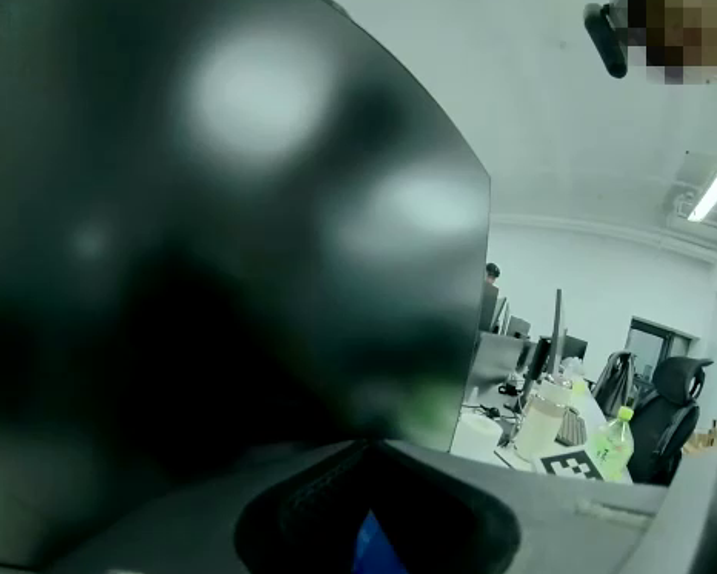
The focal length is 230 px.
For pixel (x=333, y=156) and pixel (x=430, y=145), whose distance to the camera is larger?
pixel (x=430, y=145)

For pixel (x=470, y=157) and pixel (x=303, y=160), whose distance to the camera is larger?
pixel (x=470, y=157)

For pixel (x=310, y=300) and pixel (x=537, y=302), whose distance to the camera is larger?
pixel (x=537, y=302)

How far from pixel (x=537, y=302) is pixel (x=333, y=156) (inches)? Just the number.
154.6

